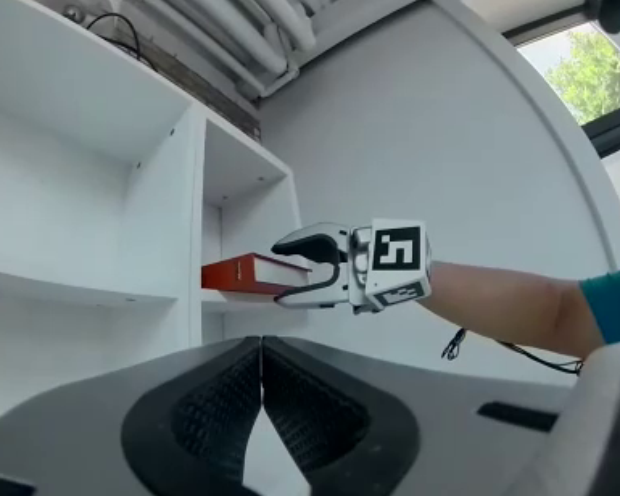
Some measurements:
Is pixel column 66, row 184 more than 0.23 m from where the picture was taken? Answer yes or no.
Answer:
Yes.
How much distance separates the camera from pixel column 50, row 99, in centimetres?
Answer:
20.9 cm.
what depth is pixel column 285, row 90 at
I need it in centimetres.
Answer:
114.3 cm.
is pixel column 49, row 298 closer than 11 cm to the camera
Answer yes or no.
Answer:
No.
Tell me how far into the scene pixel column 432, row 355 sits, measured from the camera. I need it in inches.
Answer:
26.8 in.
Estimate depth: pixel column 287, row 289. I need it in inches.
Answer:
13.6 in.
